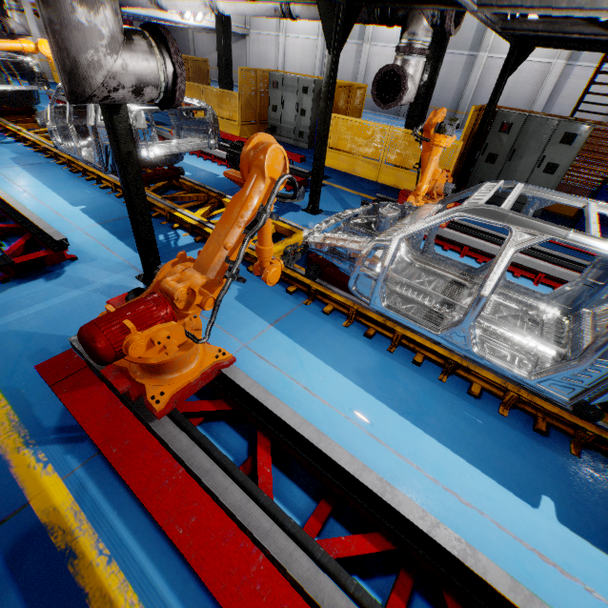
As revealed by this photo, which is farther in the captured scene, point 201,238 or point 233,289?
point 201,238

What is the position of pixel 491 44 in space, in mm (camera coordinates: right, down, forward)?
(11071, -15354, 18033)

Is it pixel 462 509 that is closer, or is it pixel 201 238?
pixel 462 509

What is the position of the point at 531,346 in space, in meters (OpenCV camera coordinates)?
(2.57, 0.48, 3.45)

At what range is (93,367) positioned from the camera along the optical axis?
2.70 metres

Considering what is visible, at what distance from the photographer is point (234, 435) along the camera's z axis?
2.73 metres

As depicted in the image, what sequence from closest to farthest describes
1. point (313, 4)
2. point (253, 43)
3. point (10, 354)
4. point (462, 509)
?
point (462, 509) → point (10, 354) → point (313, 4) → point (253, 43)

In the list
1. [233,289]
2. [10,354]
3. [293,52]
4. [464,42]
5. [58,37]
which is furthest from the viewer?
[293,52]

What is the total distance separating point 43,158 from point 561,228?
10.7 metres

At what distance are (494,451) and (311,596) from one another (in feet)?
6.98

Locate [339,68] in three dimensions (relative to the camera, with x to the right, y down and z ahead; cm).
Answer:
(278, -1833, 2370)

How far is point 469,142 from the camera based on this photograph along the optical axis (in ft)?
27.6

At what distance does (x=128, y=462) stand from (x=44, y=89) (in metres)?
13.0

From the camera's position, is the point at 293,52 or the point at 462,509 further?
the point at 293,52

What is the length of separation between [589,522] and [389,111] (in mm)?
26488

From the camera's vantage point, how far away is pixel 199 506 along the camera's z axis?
1755 mm

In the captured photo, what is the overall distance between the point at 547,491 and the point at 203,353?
3246mm

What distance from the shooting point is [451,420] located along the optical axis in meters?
3.07

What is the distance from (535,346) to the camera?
344 cm

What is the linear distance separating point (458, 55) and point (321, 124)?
20395mm

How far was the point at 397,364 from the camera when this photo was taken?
3592mm

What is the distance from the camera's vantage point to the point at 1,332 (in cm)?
335

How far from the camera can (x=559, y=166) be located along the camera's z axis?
25.2ft
